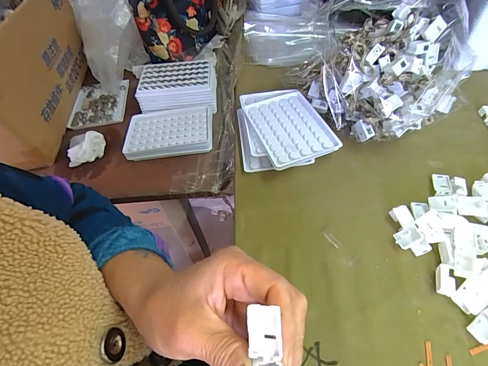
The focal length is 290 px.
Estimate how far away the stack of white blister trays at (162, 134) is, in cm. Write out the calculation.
Edge pixels: (125, 139), (212, 128)
Real span: about 14.3 cm
Apparent span = sqrt((212 - 125)^2 + (139 - 128)^2) = 88 px
Depth = focal length * real span / apparent span = 290 * 14.3 / 88 = 47.1 cm
